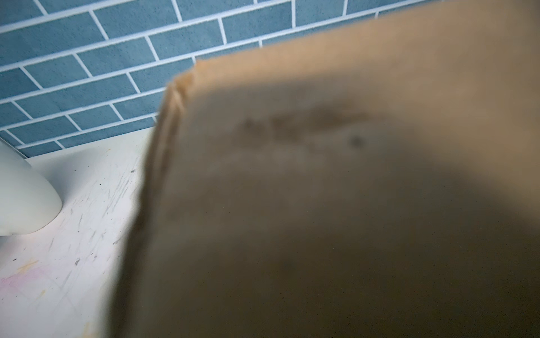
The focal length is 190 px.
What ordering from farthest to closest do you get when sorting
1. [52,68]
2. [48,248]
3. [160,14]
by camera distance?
[52,68] → [160,14] → [48,248]

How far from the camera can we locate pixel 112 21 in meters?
0.30

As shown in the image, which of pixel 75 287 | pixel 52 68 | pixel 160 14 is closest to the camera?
pixel 75 287

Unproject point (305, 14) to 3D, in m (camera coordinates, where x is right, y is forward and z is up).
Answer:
(0.076, 0.332, 0.279)

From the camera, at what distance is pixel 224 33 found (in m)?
0.33

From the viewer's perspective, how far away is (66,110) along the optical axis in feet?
1.23

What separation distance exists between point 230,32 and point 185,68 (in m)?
0.10

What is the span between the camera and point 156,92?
1.246 feet

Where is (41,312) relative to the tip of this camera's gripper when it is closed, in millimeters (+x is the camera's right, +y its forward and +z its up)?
(-215, 89, -64)

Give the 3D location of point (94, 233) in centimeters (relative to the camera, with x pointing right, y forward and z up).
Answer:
(-20.8, 23.5, -5.6)

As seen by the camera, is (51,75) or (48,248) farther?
(51,75)

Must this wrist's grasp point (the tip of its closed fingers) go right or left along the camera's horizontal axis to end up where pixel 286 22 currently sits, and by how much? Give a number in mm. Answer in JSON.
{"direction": "right", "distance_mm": 43}

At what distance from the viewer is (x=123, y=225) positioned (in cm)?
23.5

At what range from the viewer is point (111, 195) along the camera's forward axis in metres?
0.28

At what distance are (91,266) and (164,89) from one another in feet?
1.03

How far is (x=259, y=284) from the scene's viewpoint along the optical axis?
0.11 meters

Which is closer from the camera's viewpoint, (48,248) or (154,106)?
(48,248)

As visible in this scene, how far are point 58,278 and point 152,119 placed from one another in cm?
31.2

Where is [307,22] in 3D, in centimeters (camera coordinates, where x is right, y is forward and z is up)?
(8.2, 34.0, 27.3)

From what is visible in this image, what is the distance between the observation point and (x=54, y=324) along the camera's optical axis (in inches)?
6.83

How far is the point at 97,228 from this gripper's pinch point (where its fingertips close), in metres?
0.26

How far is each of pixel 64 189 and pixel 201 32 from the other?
12.93 inches

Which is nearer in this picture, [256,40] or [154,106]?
[256,40]

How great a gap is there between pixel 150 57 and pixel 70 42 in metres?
0.12

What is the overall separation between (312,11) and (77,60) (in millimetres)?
413

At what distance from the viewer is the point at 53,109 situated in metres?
0.37

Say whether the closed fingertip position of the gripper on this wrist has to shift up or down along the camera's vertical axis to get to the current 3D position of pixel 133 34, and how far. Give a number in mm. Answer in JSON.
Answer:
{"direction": "up", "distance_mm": 284}
